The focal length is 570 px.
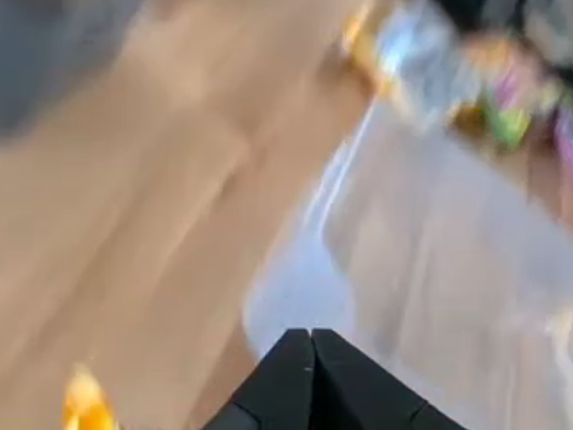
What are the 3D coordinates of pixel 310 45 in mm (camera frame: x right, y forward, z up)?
(18, 456, 131)

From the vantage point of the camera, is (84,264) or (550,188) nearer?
(84,264)

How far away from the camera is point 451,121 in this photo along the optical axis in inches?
19.26

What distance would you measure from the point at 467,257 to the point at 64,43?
0.977 feet

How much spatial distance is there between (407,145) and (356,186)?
0.087 metres

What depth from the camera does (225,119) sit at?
14.03 inches

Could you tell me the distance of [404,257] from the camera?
37.7cm

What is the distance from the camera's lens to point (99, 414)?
0.192 metres

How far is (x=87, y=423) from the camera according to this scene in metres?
0.188

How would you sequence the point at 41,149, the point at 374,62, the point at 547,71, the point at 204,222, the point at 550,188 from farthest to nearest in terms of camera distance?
the point at 547,71 → the point at 550,188 → the point at 374,62 → the point at 204,222 → the point at 41,149

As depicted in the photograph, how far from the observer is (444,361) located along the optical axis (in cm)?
34.3

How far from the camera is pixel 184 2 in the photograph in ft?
1.310

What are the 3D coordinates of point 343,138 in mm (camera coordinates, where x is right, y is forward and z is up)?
(40, 412, 53)

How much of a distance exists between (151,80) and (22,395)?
19.9 centimetres

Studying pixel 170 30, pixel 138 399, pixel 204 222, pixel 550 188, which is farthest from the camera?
pixel 550 188

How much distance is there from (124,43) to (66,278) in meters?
0.165

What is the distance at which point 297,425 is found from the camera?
6.6cm

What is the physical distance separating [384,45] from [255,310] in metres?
0.254

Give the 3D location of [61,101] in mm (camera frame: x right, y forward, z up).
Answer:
(-116, 295, 58)

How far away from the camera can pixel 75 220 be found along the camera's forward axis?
0.261 meters

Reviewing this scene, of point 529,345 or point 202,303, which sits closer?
point 202,303

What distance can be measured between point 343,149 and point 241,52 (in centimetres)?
9.8

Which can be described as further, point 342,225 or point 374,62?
point 374,62
